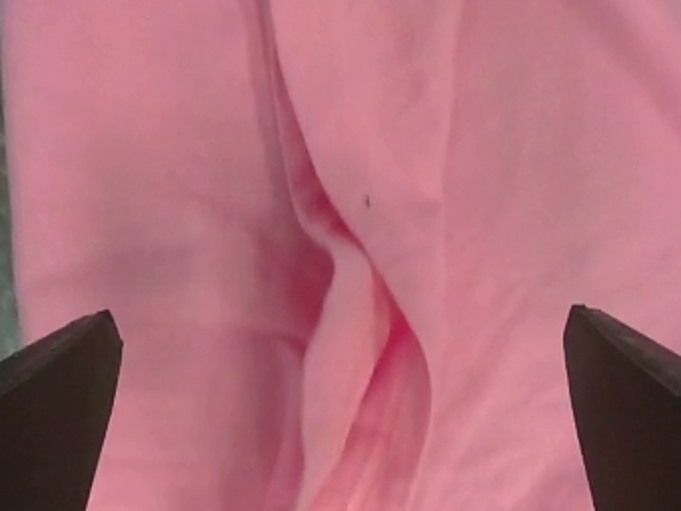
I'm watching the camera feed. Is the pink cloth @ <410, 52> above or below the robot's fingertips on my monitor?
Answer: above
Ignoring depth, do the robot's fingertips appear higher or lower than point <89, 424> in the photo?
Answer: higher
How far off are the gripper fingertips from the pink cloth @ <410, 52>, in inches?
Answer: 4.4
